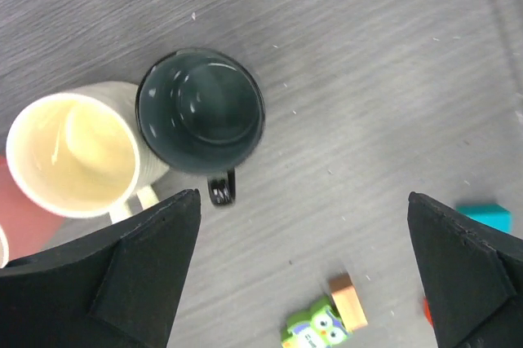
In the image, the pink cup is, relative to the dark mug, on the left.
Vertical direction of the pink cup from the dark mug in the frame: down
